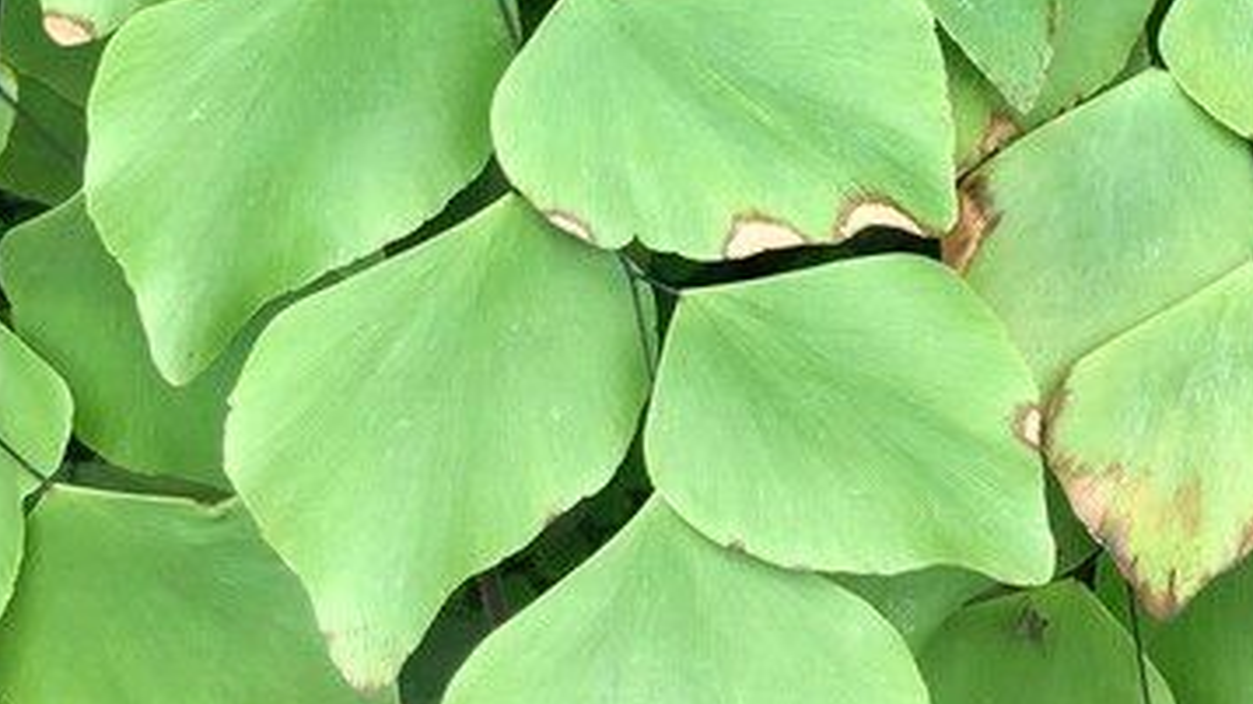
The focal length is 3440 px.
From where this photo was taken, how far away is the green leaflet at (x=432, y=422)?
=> 423 mm.
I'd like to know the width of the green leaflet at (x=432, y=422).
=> 53 mm.
